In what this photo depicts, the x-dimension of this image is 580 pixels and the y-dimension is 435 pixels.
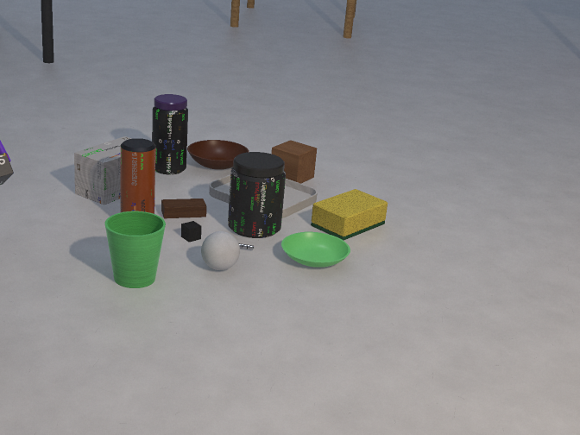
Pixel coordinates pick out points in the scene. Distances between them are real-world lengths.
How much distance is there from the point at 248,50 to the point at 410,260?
53.74 inches

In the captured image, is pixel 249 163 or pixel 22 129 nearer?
pixel 249 163

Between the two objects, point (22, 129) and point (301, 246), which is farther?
point (22, 129)

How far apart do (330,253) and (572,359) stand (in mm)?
378

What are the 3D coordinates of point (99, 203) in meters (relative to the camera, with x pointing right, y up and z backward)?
(-0.315, 0.024, -1.365)

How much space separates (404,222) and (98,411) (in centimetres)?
68.7

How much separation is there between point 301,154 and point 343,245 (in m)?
0.288

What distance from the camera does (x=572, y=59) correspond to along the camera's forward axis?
2729 mm

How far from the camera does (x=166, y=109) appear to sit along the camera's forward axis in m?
1.455

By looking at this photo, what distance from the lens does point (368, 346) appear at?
103.8 centimetres

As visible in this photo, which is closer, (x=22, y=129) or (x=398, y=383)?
(x=398, y=383)

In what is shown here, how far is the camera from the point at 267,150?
167.3 cm

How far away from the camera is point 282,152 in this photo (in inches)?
59.17

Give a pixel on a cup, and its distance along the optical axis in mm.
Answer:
(135, 250), 1086 mm

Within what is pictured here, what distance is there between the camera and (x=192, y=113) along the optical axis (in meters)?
1.859

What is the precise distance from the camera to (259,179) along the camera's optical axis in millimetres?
1252

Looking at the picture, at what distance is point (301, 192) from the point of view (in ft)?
4.836

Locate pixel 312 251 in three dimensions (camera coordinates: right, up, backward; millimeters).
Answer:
(35, -52, -1260)

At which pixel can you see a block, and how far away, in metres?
(184,208), 1.334 metres
